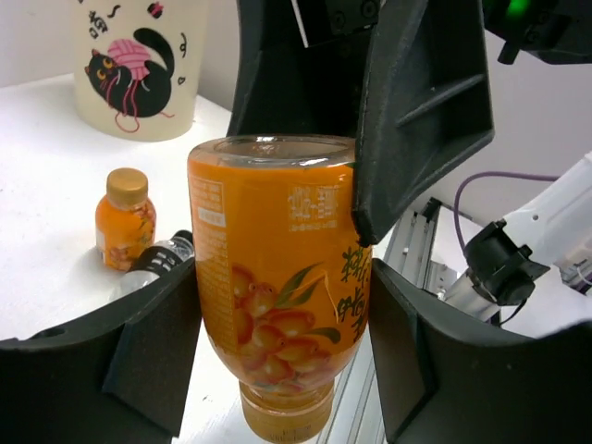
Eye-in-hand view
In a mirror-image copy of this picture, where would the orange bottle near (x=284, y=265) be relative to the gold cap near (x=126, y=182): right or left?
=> Left.
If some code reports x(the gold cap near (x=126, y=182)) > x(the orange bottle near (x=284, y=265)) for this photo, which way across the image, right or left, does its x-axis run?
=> Left.
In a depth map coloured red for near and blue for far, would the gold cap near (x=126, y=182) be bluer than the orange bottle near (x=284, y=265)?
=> Yes.
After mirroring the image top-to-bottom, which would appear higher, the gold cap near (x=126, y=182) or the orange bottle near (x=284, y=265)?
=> The orange bottle.
